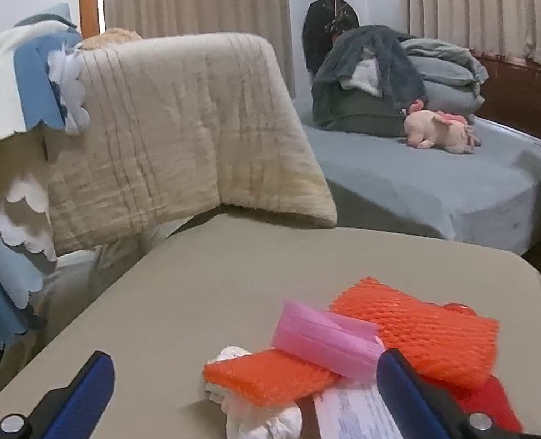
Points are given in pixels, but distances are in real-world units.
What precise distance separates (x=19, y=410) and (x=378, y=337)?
32.5 centimetres

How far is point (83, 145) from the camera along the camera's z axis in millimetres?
372

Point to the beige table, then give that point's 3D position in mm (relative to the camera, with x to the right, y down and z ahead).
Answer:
(158, 300), at (-128, 92, 362)

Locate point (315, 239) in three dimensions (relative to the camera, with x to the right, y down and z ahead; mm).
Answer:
(64, 27, 475)

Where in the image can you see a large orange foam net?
(426, 333)

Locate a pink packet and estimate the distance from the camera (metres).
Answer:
[328, 339], 0.214 metres

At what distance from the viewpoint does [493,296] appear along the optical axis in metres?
0.346

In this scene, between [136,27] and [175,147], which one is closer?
[175,147]

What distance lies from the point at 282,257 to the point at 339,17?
2719 mm

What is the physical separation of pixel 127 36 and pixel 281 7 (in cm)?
232.3

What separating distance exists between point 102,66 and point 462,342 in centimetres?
46.7

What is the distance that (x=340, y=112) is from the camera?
1.473 m

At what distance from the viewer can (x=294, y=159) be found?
479 mm

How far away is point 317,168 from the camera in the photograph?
491mm

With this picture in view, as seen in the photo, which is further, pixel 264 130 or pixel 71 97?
pixel 264 130

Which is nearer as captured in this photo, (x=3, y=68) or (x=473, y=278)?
(x=3, y=68)

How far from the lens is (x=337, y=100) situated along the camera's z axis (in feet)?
4.744

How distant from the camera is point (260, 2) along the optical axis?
225.7cm

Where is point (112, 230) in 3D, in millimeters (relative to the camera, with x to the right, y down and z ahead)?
(-221, 12, 435)

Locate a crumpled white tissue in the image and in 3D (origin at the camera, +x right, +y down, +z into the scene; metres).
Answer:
(262,426), at (-0.003, 0.135, 0.190)

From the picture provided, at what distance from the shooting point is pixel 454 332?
0.693 ft
